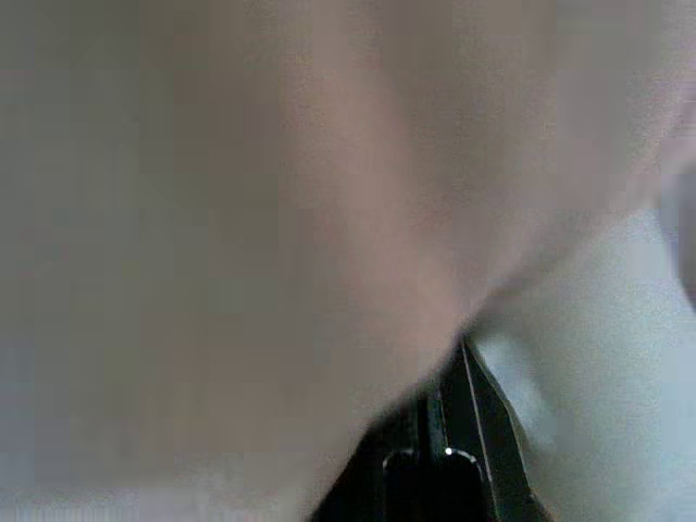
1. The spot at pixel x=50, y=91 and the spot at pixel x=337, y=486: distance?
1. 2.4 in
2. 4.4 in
2. 4.4 in
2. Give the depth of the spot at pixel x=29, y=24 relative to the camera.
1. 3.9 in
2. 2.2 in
1. 3.9 in
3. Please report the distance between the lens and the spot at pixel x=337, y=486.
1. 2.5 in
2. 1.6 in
1. 2.5 in
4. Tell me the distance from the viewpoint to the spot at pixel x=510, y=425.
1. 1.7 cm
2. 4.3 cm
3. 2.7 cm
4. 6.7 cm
4. 6.7 cm
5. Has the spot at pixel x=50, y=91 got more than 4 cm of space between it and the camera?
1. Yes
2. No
1. Yes
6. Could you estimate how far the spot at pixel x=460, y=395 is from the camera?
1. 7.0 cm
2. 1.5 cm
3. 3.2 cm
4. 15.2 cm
1. 7.0 cm
